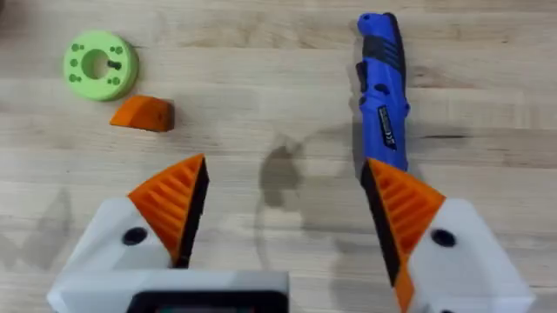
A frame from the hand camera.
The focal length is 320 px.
Q1. How far into the scene is the spot at [506, 102], counting from the camera? Round it.
A1. 15 inches

Q2. How far into the scene is the blue screwdriver seen at [382, 87], counting from the camera? Round it.
A2. 14 inches

Q3. How far into the scene is the spot at [58, 56], counting from the camera? Round it.
A3. 17 inches

Q4. How far into the scene is the spot at [282, 36], counting from the camera? Round it.
A4. 16 inches

Q5. How far into the scene is the spot at [520, 21], counting from the camera? Round it.
A5. 15 inches

